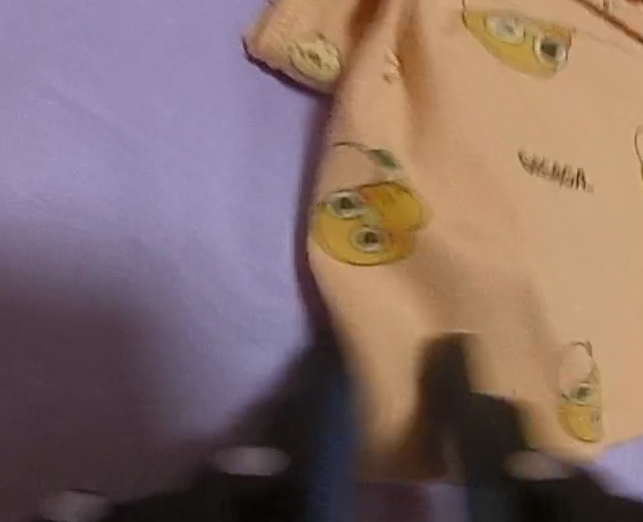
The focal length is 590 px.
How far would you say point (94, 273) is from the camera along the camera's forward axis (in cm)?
10.6

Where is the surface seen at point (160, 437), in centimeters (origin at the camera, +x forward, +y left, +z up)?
(10.3, 3.0, -3.3)

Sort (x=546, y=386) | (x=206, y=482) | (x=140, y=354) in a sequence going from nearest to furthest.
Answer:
(x=206, y=482) → (x=140, y=354) → (x=546, y=386)

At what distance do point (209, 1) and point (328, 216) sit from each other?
0.064 m

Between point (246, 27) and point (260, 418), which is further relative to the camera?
point (246, 27)

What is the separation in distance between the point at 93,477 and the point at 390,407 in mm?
58

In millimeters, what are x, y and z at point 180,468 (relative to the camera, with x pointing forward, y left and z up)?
(103, 27, -39)

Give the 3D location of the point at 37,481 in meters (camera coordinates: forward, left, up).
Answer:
(0.091, 0.051, -0.040)

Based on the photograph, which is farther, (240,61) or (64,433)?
(240,61)

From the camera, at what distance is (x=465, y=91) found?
137mm

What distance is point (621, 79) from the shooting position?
0.171 meters

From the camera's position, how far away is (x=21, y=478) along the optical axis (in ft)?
0.294

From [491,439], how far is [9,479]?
8.3 centimetres

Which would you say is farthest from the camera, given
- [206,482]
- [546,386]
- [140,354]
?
[546,386]

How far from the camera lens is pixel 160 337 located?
10.9 centimetres

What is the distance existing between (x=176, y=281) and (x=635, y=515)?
9.0cm

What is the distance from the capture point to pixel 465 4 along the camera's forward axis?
159 millimetres

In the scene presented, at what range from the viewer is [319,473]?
3.13 inches

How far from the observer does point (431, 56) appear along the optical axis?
13.7 centimetres

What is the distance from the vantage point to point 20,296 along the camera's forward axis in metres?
0.099

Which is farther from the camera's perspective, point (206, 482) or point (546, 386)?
point (546, 386)

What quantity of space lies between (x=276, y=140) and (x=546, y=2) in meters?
0.134

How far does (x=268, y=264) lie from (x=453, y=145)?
49mm
